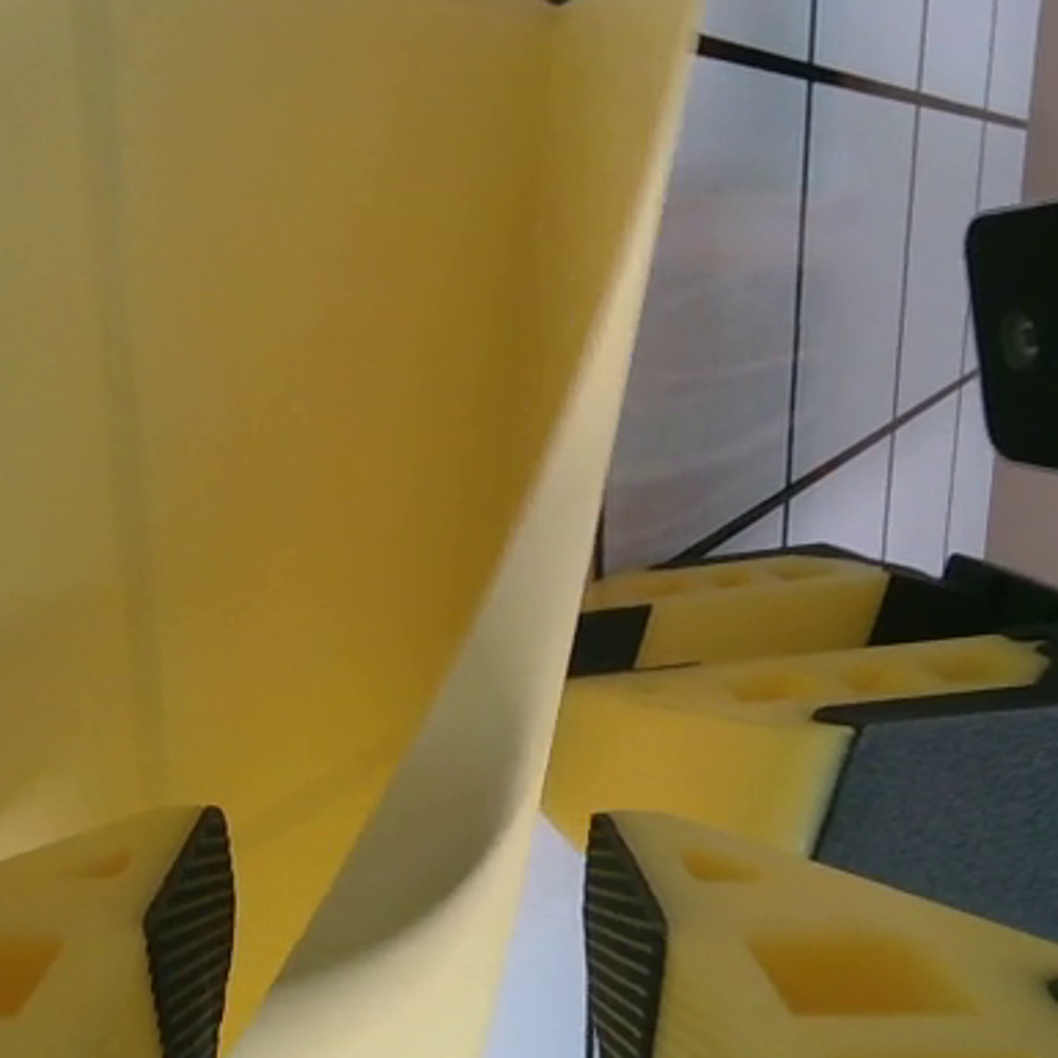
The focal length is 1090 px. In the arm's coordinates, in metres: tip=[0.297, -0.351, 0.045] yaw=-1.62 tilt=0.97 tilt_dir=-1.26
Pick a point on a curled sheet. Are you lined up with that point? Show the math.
Curled sheet: pixel (234, 347)
Spot straight below the gripper: (143, 756)
Error right in the picture ≈ 0.014 m
Error up in the picture ≈ 0.042 m
Picture right, in the arm's axes = (cos(yaw), sin(yaw)) = (cos(-1.62), sin(-1.62)) = (-0.049, -0.999)
Picture up, in the arm's axes = (-sin(yaw), cos(yaw)) = (0.999, -0.049)
Move = error right × picture right + error up × picture up = 0.014 × (-0.049, -0.999) + 0.042 × (0.999, -0.049) = (0.041, -0.016) m
Target = tip + move = (0.297, -0.351) + (0.041, -0.016) = (0.338, -0.367) m
Length of the move = √(0.041² + (-0.016)²) = 0.044 m
Lined up (within 0.02 m)? 0.044 ≥ 0.02, so no
